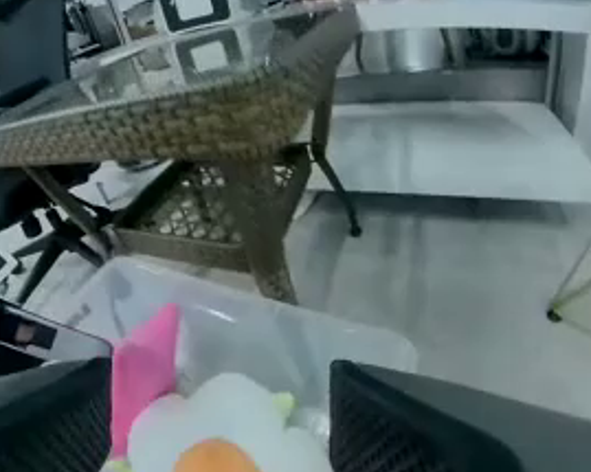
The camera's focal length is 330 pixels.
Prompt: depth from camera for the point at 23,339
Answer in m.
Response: 0.216 meters.

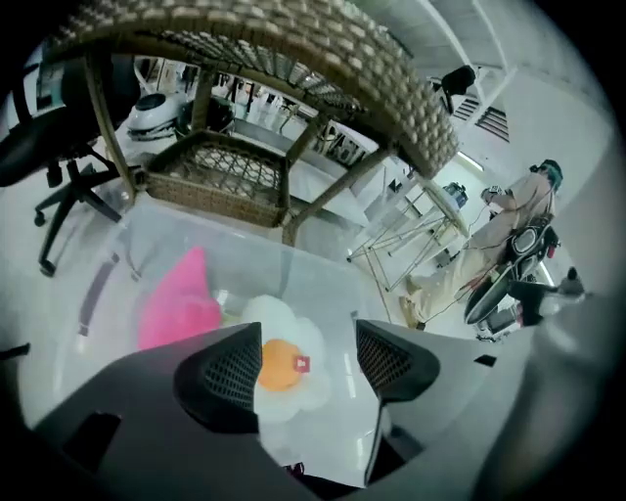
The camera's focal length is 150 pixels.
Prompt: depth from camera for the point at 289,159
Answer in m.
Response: 0.510 meters.

